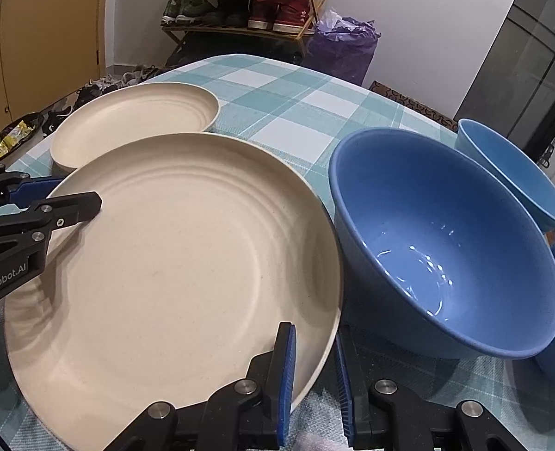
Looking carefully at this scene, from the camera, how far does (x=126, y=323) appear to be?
0.133 metres

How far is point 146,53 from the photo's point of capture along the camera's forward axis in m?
1.431

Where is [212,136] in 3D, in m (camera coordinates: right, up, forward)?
(-0.045, 0.062, 0.187)

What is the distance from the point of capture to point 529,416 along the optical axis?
12.0cm

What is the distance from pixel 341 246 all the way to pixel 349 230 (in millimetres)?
27

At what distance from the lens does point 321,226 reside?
15.1 cm

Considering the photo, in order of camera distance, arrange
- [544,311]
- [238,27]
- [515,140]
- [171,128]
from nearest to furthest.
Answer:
[544,311] < [171,128] < [238,27] < [515,140]

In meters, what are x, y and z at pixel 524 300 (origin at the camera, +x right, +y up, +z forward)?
(0.161, -0.044, 0.129)

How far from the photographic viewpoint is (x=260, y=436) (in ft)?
0.191

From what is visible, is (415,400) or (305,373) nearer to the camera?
(415,400)

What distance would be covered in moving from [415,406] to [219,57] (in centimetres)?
63.8

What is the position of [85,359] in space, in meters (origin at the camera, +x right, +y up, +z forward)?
(-0.108, -0.066, 0.116)

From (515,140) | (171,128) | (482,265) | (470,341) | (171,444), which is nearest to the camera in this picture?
(171,444)

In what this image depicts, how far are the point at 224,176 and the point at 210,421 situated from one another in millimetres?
157

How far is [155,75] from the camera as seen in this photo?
48.28 inches

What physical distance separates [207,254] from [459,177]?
0.629 ft

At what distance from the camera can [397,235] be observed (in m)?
0.204

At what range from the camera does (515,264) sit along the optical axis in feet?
0.497

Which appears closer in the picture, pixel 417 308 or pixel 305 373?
pixel 417 308

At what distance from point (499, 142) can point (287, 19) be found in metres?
0.844

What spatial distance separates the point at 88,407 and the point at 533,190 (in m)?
0.467

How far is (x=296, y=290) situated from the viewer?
0.147m

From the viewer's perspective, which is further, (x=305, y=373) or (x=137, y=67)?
(x=137, y=67)
